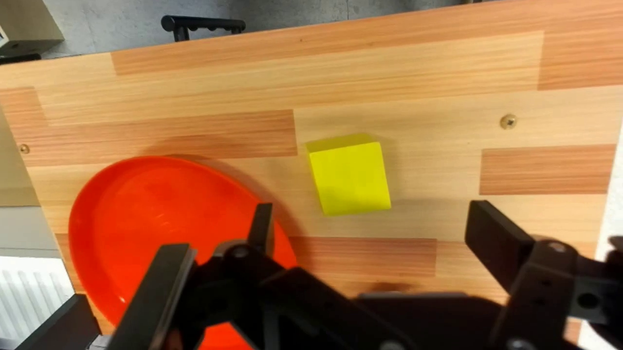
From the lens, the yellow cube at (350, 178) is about 19.9 cm away.
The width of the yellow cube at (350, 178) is 4.0 cm.
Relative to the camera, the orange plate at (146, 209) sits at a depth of 27.0 cm.
